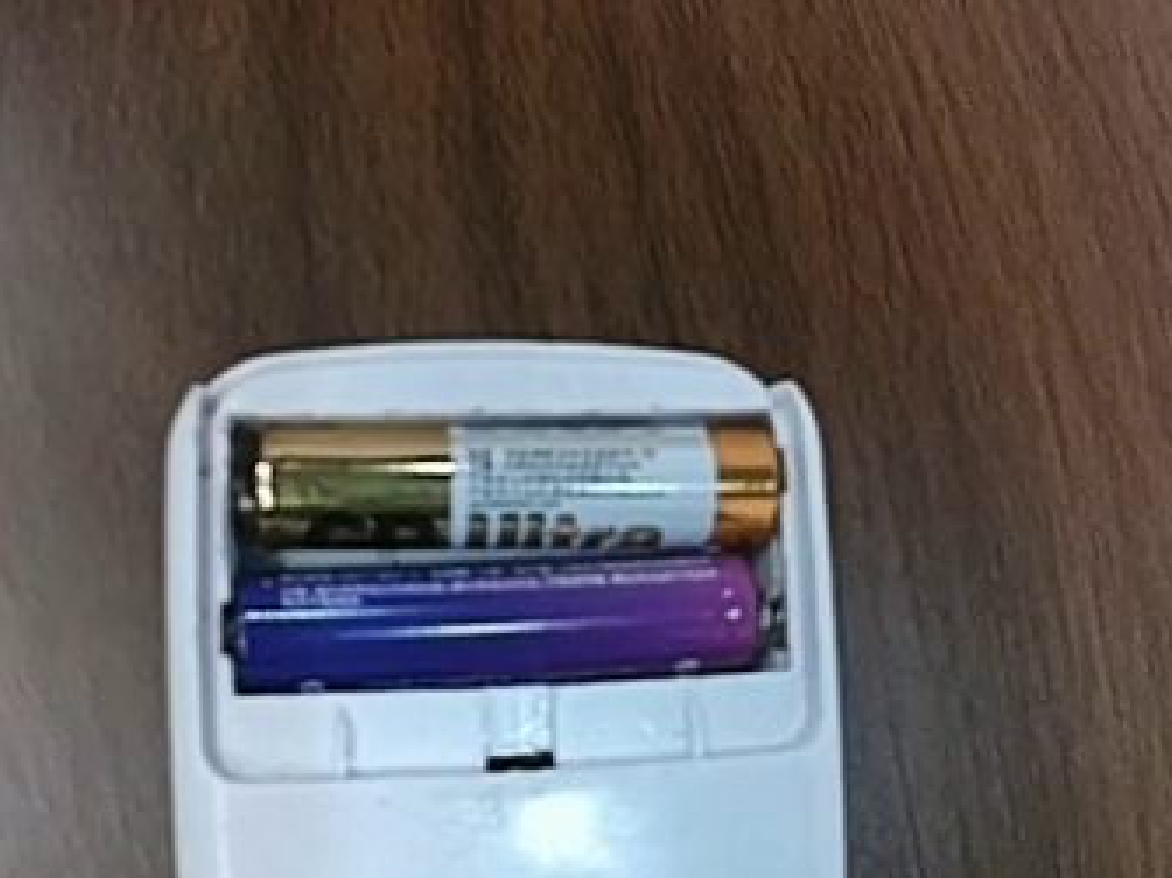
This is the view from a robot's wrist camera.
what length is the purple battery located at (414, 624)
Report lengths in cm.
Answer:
I make the purple battery located at (414, 624) about 4.0 cm.
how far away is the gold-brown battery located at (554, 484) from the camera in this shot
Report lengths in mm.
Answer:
87 mm from the camera.
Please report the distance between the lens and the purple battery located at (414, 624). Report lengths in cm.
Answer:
It's roughly 8.4 cm from the lens.
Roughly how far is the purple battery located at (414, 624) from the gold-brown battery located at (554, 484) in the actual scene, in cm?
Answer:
Around 1.4 cm.
